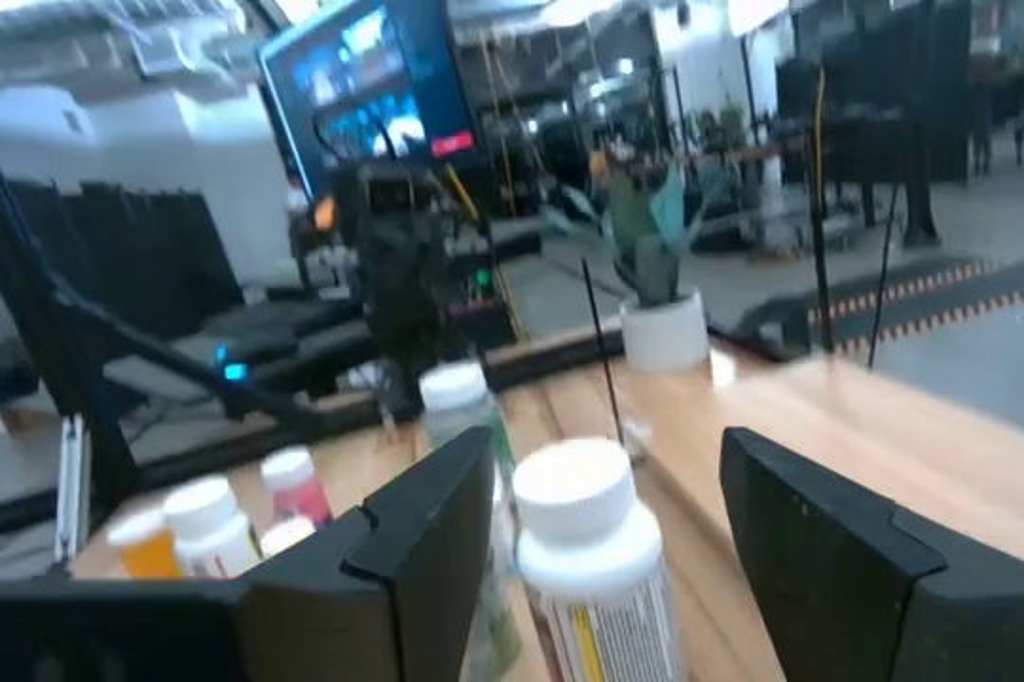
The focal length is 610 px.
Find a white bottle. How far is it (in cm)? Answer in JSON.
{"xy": [588, 552], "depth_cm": 24.6}
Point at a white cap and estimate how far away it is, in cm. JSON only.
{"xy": [571, 482], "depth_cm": 25.2}
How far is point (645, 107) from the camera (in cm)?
496.6
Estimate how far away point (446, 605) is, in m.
0.076
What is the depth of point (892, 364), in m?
2.451
